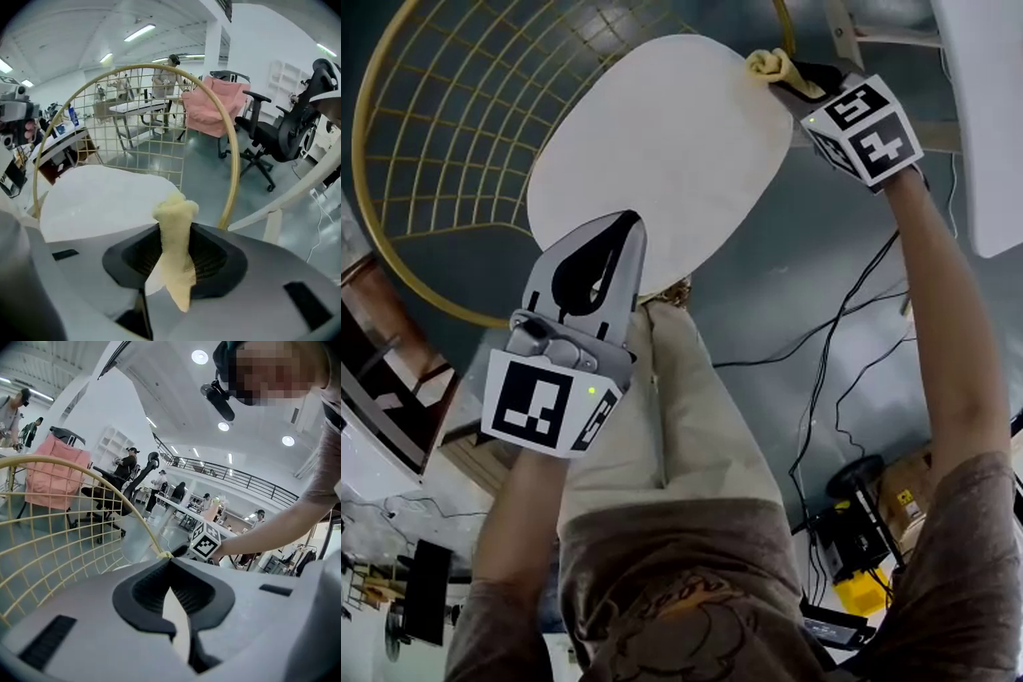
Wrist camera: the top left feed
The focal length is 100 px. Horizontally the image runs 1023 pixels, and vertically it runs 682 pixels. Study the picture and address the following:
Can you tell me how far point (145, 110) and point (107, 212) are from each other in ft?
3.987

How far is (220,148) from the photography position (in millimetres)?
1032

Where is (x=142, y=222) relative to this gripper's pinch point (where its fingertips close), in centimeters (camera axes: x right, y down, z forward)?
(-6.2, 5.8, 9.3)

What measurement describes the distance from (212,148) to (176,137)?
21.39 inches

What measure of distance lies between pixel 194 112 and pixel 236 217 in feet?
3.442

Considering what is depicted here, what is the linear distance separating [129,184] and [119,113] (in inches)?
40.80

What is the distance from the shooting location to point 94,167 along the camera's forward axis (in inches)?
11.95

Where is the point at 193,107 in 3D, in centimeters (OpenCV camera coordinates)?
(23.8, -68.1, 95.6)

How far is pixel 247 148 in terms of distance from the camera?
108.0cm

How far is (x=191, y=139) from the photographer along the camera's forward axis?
1.390m

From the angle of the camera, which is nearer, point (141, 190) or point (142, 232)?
point (142, 232)

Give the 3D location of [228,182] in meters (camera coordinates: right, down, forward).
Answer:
(0.532, 0.113, 0.822)

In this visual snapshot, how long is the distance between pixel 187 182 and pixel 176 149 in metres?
0.523

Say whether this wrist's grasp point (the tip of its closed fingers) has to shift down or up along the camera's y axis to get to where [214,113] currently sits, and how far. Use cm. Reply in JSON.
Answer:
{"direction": "up", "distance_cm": 65.6}

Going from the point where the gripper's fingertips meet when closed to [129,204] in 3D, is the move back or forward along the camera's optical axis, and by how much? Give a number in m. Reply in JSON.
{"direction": "forward", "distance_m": 0.125}

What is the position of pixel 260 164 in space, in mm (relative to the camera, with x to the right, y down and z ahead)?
(894, -61, 773)

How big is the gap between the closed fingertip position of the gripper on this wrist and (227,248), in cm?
6.6

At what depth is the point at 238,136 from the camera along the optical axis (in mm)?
1522

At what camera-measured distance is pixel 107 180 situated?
28.0 cm

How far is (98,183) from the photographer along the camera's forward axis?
26.8 centimetres

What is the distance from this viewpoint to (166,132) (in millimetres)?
1565

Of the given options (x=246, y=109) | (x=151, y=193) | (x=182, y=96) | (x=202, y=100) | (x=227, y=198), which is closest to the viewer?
(x=151, y=193)

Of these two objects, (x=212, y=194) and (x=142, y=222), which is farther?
(x=212, y=194)

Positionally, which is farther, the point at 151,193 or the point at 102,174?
the point at 102,174

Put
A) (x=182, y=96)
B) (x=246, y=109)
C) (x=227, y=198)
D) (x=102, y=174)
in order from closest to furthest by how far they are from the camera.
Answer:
(x=102, y=174) < (x=227, y=198) < (x=182, y=96) < (x=246, y=109)

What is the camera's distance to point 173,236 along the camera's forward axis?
9.4 centimetres

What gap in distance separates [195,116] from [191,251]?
1125mm
